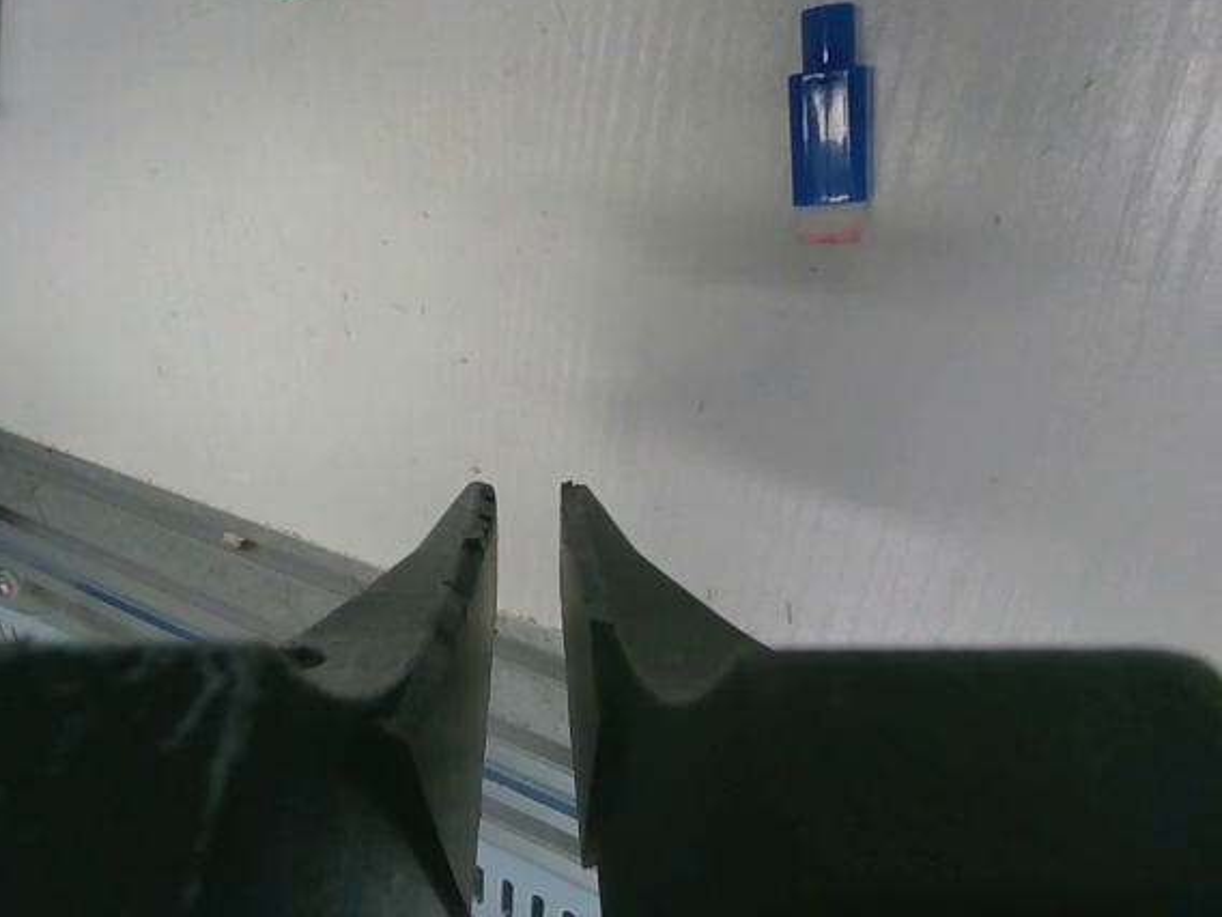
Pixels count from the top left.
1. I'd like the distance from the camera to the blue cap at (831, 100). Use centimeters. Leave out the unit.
14.2
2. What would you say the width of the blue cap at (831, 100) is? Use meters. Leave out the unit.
0.013
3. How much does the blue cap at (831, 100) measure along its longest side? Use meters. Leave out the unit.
0.033
